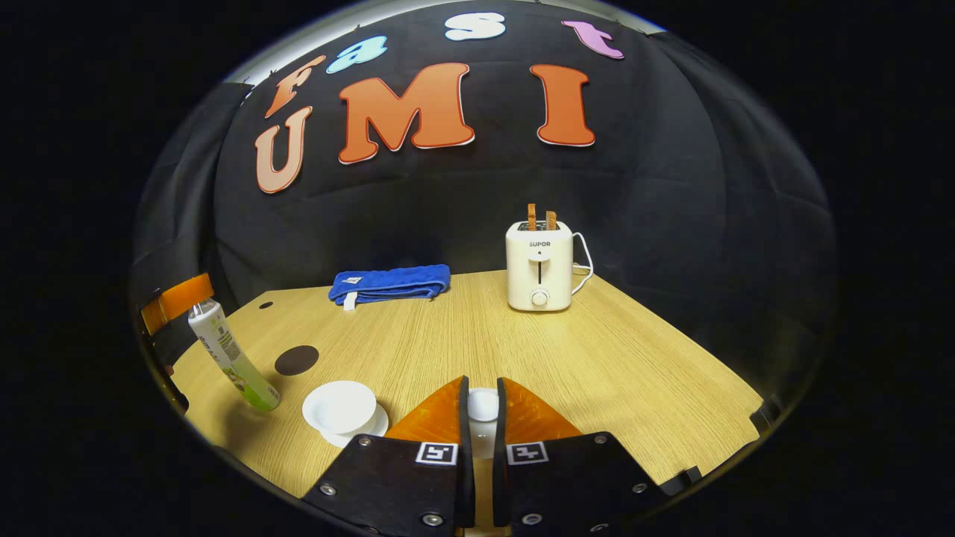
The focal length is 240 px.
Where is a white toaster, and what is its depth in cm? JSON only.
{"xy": [539, 248], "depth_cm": 38.1}
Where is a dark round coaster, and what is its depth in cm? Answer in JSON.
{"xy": [293, 362], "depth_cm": 28.8}
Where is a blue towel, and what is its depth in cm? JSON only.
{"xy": [415, 282], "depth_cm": 56.8}
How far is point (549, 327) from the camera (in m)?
0.373
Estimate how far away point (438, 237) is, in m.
0.630
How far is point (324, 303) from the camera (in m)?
0.551
